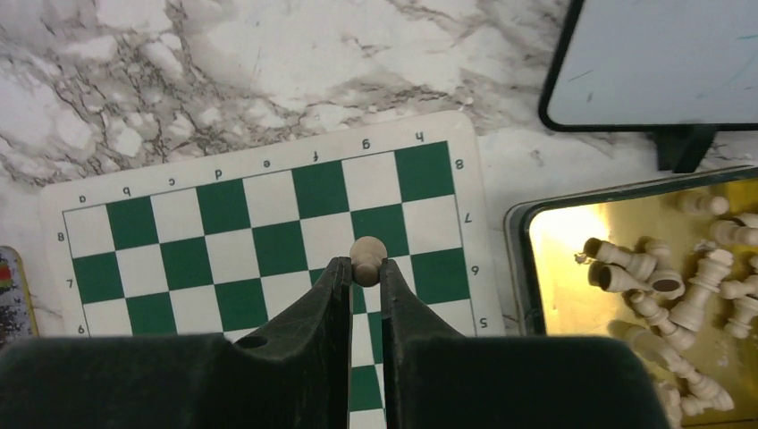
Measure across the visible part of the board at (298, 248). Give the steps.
Actual size: about 33.2 cm
Edge pixels: (56, 284), (485, 221)
Size in pixels = sqrt((485 - 56)^2 + (284 - 221)^2) = 434 px
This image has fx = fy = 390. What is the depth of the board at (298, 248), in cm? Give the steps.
Distance = focal length * actual size / size in pixels = 390 * 33.2 / 434 = 29.8 cm
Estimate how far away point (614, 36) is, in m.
0.187
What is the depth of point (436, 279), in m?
0.274
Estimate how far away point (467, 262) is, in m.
0.271
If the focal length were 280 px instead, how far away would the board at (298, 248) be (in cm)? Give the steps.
Distance = focal length * actual size / size in pixels = 280 * 33.2 / 434 = 21.4 cm
